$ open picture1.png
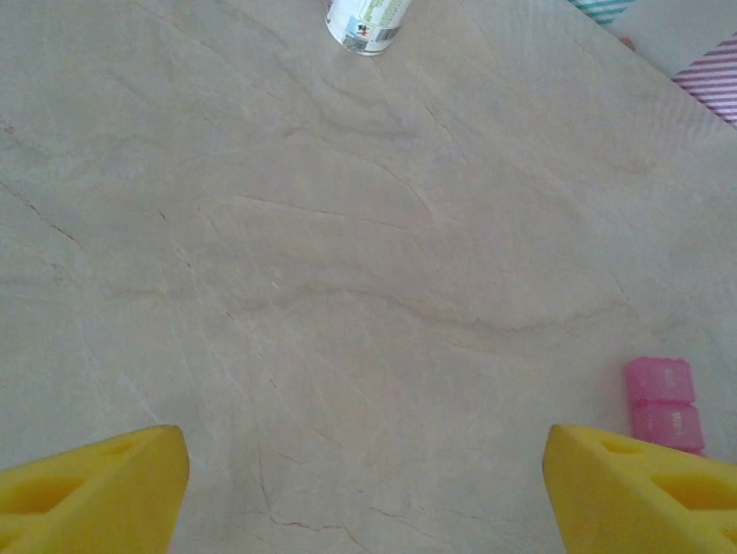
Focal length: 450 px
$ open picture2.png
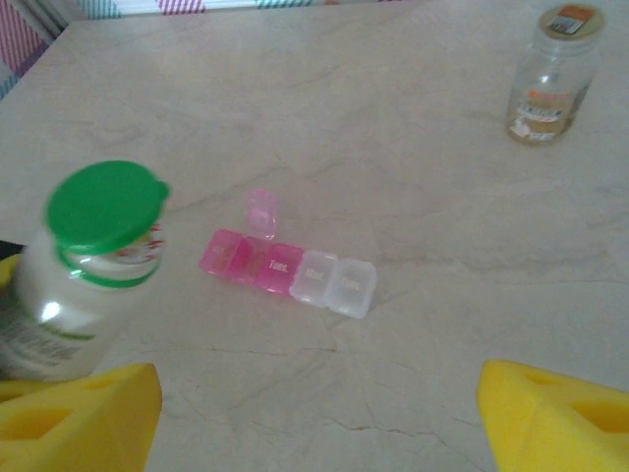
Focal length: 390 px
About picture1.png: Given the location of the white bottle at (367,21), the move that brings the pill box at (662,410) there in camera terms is 7.4 in left, 9.5 in up and 0.5 in back.
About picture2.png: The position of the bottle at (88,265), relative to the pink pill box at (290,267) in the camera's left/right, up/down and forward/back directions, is 2.5 in left, 0.5 in up and 6.4 in back.
